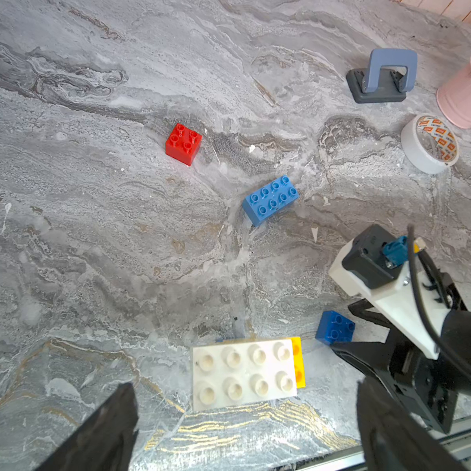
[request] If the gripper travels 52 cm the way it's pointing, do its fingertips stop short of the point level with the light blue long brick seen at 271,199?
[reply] No.
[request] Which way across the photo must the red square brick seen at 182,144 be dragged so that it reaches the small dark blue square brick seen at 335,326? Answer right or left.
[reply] Right.
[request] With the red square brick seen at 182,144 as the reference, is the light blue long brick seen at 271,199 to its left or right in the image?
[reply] Right.
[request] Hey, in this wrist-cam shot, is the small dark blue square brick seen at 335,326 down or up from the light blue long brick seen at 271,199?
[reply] Down.
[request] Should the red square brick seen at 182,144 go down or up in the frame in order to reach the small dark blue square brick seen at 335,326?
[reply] Down.
